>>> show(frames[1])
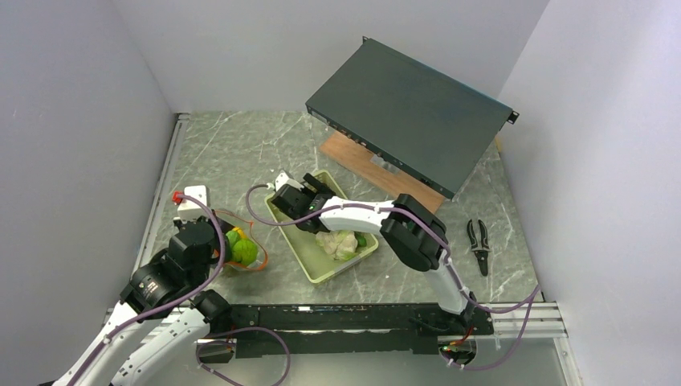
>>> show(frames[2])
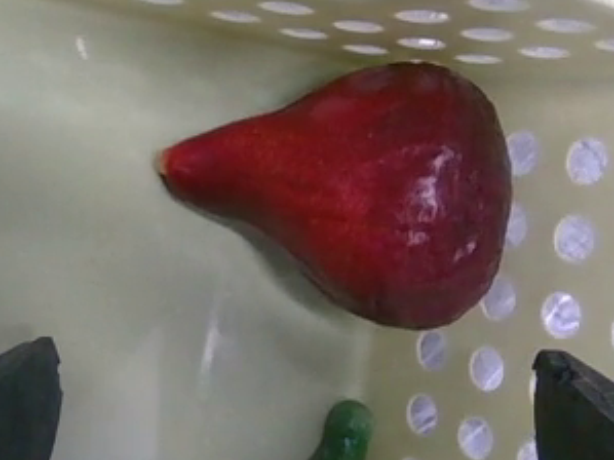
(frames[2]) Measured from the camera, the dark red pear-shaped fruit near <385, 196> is 156 millimeters away.
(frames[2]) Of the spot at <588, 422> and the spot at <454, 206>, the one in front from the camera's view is the spot at <588, 422>.
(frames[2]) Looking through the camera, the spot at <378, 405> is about 210 millimeters away.
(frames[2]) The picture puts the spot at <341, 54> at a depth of 181 millimeters.
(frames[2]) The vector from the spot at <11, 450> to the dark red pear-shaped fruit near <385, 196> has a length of 73 millimeters.
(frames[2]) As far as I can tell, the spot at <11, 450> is 128 millimeters from the camera.
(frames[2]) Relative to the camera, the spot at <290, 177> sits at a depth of 161 millimeters.
